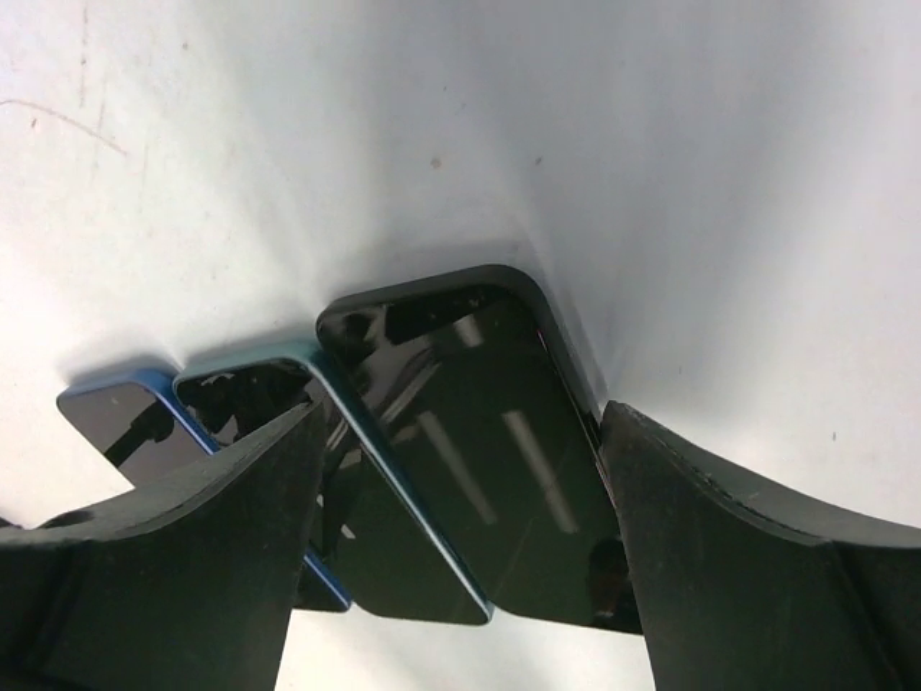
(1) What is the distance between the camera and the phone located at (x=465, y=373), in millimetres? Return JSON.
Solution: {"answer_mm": 155}
